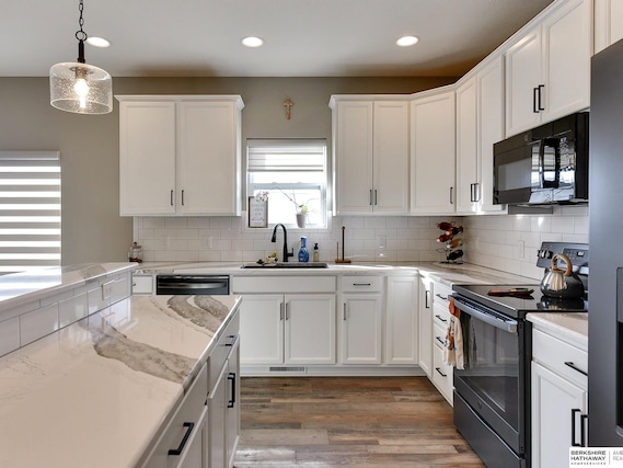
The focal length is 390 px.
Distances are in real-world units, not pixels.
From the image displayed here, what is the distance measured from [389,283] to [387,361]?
2.10 feet

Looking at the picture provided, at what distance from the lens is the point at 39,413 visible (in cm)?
75

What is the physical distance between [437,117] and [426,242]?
1186 millimetres

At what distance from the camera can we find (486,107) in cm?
273

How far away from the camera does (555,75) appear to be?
6.75ft

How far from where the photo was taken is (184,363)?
1.04m

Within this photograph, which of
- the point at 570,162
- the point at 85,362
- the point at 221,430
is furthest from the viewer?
the point at 570,162

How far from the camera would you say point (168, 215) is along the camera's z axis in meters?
3.37

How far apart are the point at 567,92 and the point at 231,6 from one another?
2032 mm

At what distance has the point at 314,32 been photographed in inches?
113

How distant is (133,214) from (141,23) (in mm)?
1507

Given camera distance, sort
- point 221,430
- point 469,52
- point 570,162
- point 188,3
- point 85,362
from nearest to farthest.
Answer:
1. point 85,362
2. point 221,430
3. point 570,162
4. point 188,3
5. point 469,52

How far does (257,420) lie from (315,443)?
0.45 m

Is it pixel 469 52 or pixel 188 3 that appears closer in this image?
pixel 188 3

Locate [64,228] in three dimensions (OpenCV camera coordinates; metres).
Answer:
(-2.40, -0.05, 3.68)

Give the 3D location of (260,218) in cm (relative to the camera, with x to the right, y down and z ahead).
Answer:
(-50, -15, 371)

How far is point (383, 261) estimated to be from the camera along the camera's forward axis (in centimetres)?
374

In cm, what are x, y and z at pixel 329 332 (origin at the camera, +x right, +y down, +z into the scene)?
(14, 81, 318)

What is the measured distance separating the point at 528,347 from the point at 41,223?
4.09m

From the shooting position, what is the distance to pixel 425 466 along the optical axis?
2.09 m

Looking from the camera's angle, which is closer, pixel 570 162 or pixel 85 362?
pixel 85 362

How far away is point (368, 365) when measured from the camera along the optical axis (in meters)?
3.21
